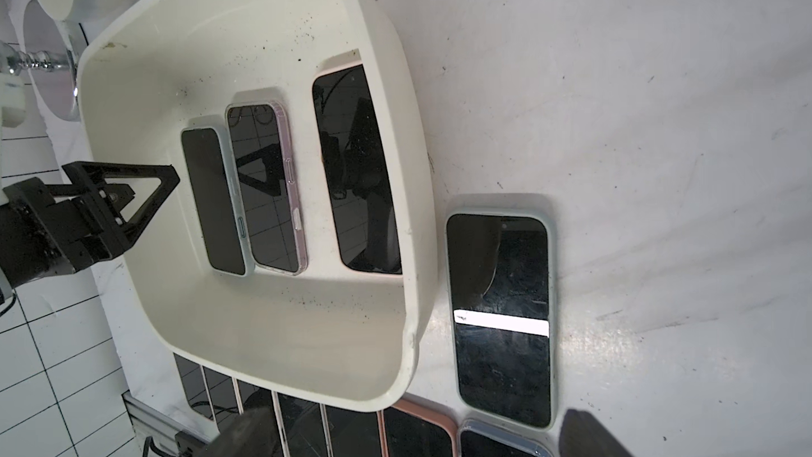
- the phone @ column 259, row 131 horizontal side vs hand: Left
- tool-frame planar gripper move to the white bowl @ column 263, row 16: Left: 5 inches; up: 3 inches
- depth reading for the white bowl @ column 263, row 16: 12 inches
